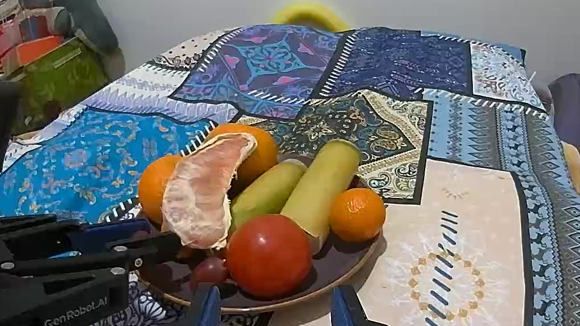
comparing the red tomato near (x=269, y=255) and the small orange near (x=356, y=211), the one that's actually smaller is the small orange.
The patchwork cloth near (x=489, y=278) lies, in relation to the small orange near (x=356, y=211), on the right side of it in the image.
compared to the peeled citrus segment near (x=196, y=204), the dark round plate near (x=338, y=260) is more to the right in this shot.
